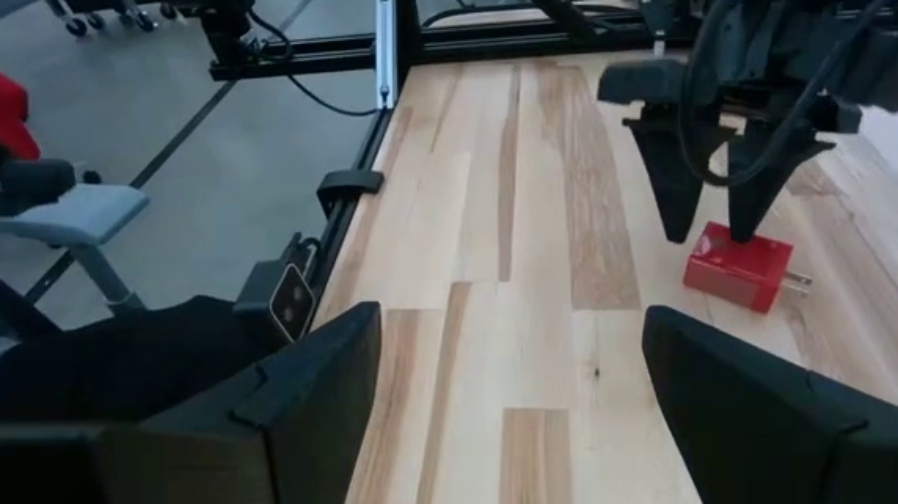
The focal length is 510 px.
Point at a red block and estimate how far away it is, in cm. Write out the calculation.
Location: (737, 272)
Opposite edges: (725, 297), (745, 243)
Span in pixels = sqrt((745 - 725)**2 + (297 - 243)**2) = 58 px
True span ~ 3.8 cm
Distance = focal length * true span / span in pixels = 510 * 3.8 / 58 = 33.4 cm
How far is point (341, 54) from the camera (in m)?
0.690
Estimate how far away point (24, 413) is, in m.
0.571
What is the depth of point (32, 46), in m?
3.783
